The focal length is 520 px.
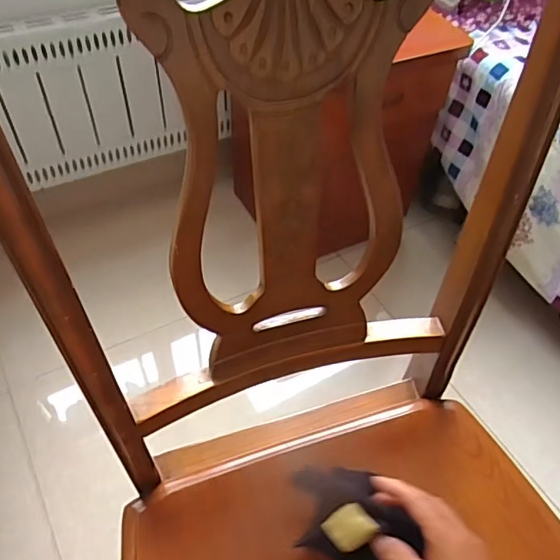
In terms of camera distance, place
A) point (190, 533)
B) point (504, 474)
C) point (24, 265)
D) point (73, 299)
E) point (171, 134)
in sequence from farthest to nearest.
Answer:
point (171, 134), point (504, 474), point (190, 533), point (73, 299), point (24, 265)

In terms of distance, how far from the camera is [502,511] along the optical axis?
0.496 metres

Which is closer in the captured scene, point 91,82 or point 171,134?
point 91,82

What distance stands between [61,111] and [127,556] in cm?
94.9

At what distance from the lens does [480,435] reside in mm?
549

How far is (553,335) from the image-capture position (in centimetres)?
110.7

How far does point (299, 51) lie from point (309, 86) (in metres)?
0.023

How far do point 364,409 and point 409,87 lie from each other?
2.506 ft

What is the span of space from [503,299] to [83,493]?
37.34 inches

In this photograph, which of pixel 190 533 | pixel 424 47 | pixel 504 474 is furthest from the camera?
pixel 424 47

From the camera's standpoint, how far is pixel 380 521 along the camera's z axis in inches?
16.68

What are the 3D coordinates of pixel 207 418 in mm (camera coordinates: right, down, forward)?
(-146, 277, 1031)

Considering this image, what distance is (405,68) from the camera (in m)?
1.081

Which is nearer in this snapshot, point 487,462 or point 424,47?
point 487,462

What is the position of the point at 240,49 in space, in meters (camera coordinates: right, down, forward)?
(-0.024, -0.140, 0.329)

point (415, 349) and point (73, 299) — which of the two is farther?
point (415, 349)

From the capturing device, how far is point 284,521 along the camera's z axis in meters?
0.482

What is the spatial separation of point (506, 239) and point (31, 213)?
36.2 cm

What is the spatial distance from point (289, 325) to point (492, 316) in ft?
2.624

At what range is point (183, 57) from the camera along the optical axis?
12.49 inches

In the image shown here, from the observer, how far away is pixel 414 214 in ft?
4.278

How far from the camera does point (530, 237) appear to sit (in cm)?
108.3

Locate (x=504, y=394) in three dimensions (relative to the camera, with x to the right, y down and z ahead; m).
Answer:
(0.471, 0.241, 1.084)
